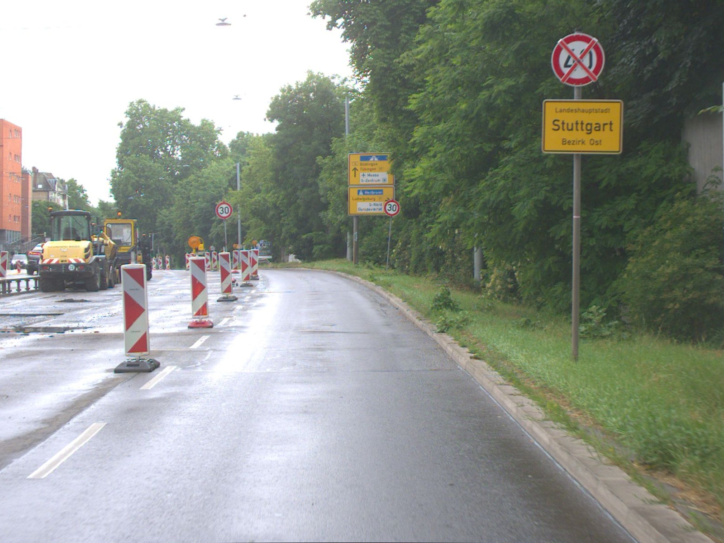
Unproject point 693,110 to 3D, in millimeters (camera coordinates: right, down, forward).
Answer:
(5818, -2801, 27281)

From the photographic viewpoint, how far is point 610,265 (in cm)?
2872

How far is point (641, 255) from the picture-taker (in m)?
30.1

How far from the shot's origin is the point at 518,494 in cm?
948

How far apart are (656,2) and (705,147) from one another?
3584 mm

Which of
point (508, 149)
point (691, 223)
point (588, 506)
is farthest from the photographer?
point (508, 149)

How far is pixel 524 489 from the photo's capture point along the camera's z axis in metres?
9.78

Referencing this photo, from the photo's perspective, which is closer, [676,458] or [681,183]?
[676,458]

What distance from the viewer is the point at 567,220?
31.8m

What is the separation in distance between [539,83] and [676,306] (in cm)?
599

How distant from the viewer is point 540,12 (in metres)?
30.3

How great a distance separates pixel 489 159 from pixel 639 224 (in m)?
3.82

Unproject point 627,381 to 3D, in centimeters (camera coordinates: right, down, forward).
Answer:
(244, 101, 1429)

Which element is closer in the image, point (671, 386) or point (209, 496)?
point (209, 496)

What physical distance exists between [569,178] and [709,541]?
2152 centimetres

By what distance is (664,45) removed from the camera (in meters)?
27.0

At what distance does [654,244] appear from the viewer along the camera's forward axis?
87.6 feet

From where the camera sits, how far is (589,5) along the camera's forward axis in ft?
92.8

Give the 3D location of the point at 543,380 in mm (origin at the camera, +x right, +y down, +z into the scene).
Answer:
(1833, 1090, 15677)

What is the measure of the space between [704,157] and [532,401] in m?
14.9

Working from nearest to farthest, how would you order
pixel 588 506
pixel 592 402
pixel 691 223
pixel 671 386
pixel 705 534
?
pixel 705 534 → pixel 588 506 → pixel 592 402 → pixel 671 386 → pixel 691 223

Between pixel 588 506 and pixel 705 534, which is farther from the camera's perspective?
pixel 588 506

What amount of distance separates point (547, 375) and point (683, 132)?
14.7 meters
